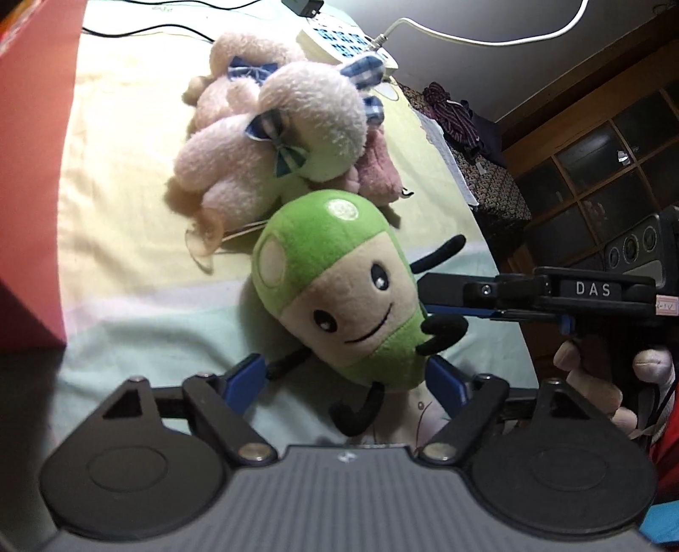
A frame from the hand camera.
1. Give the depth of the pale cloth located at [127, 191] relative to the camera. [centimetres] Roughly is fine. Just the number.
15
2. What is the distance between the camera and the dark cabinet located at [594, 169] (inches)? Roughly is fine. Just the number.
38
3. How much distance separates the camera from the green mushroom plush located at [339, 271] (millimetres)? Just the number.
133
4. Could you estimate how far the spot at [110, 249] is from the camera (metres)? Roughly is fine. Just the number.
0.14
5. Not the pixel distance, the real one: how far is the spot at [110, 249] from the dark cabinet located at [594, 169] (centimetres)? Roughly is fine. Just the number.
151
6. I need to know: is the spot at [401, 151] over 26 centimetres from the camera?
Yes
